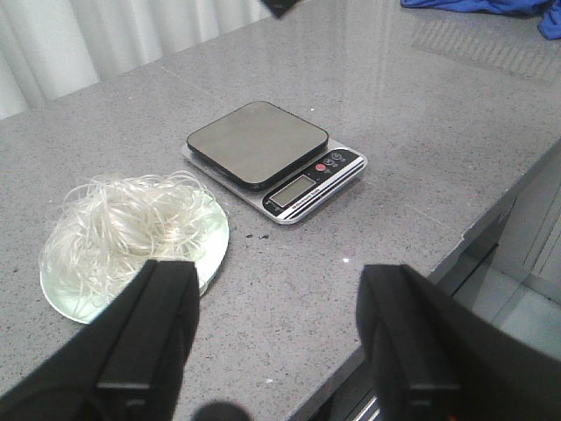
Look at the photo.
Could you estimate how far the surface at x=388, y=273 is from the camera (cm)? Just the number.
10.8

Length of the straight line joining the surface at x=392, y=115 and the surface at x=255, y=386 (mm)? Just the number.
423

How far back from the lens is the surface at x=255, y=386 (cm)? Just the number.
33.9

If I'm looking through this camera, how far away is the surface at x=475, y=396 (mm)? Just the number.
73

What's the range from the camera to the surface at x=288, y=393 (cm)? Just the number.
33.4

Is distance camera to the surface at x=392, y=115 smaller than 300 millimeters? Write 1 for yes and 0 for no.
0

